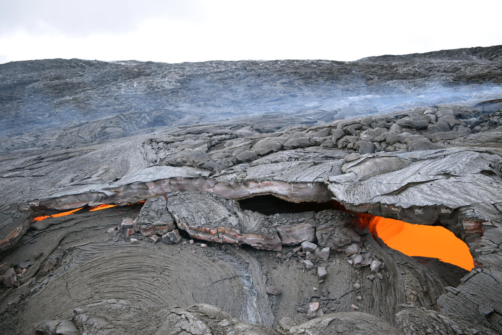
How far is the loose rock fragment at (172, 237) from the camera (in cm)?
441.0
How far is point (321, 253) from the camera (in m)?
3.949
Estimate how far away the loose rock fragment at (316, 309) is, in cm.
327.5
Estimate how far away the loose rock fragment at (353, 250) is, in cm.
387.7
